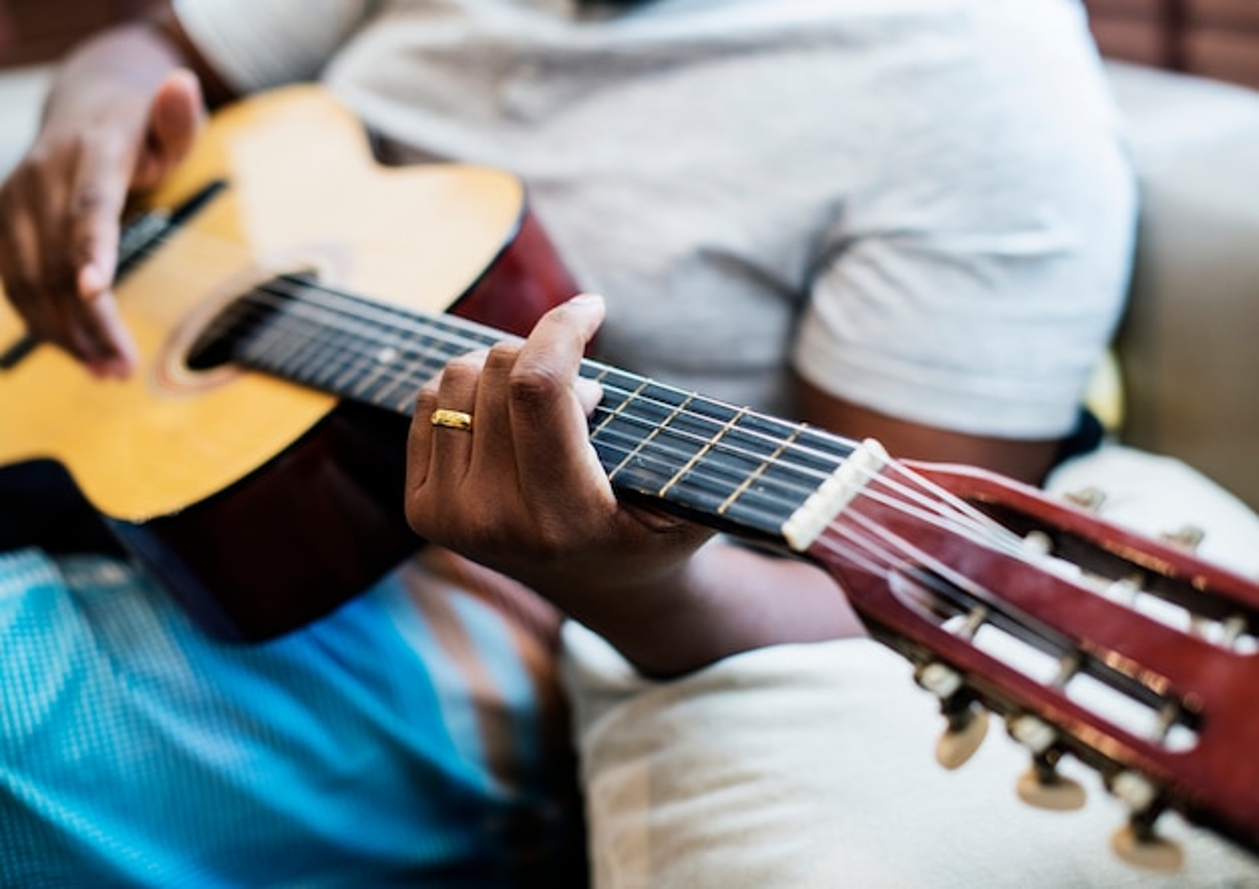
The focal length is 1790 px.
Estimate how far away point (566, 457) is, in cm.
82.3
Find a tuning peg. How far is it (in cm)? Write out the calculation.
Pixel: (954, 713)
Opposite edges: (936, 660), (968, 759)
Apparent size = sqrt((968 - 936)^2 + (759 - 660)^2) = 104 px
Actual size: about 4.4 cm
Depth = focal length * actual size / apparent size = 1790 * 4.4 / 104 = 75.7 cm
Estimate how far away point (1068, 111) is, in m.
1.097
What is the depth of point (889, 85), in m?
1.129
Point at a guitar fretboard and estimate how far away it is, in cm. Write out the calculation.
Pixel: (622, 427)
Opposite edges: (224, 312), (821, 481)
Apparent size = sqrt((821 - 224)^2 + (481 - 312)^2) = 620 px
Actual size: about 30.5 cm
Depth = focal length * actual size / apparent size = 1790 * 30.5 / 620 = 88.1 cm
